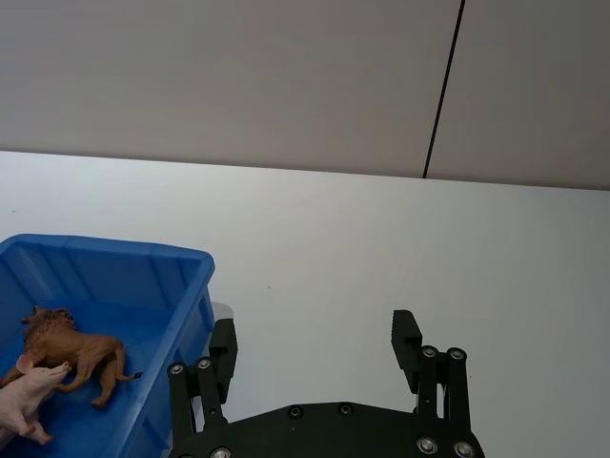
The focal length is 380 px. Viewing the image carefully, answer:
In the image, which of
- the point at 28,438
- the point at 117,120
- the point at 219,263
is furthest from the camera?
the point at 117,120

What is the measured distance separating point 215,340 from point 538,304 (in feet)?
1.038

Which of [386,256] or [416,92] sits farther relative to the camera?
[416,92]

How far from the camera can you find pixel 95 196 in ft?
1.557

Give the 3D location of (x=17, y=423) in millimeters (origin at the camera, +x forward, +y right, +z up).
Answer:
(232, -178, -121)

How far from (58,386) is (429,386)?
253 millimetres

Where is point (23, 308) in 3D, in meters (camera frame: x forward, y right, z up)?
(0.315, -0.238, -0.067)

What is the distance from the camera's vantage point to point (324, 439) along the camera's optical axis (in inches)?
4.14

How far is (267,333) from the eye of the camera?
323 millimetres

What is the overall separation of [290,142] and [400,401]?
1.128ft

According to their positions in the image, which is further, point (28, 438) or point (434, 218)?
point (434, 218)

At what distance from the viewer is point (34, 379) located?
251 millimetres

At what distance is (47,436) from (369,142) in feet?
1.406

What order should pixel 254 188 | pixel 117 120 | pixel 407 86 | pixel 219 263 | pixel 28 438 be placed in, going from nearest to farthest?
pixel 28 438
pixel 219 263
pixel 407 86
pixel 254 188
pixel 117 120

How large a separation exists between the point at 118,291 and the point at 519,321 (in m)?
0.355

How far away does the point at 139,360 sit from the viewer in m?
0.297

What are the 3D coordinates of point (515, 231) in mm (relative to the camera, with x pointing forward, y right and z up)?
(421, 239, -2)

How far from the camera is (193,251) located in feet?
0.966

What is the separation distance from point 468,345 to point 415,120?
0.273 metres

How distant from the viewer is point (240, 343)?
0.317 meters

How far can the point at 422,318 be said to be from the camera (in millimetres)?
334

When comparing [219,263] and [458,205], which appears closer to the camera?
[219,263]

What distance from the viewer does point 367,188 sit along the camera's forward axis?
0.483 meters
